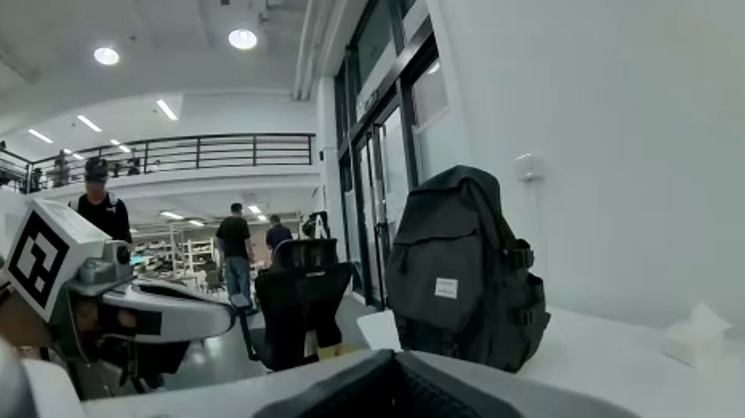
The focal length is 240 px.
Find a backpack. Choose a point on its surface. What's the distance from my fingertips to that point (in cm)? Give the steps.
Where the fingertips would meet: at (371, 346), depth ≈ 10.7 cm
Backpack: at (460, 271), depth ≈ 38.8 cm
Forward = object depth − fingertip depth = 38.8 − 10.7 = 28.1 cm
Right of the fingertips ≈ 13.0 cm
Down from the fingertips ≈ 1.2 cm
Total distance = √(forward² + right² + down²) = √(28.1² + 13.0² + 1.2²) = 31.0 cm
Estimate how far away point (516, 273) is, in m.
0.36
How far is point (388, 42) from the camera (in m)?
2.64
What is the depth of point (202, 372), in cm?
193.4
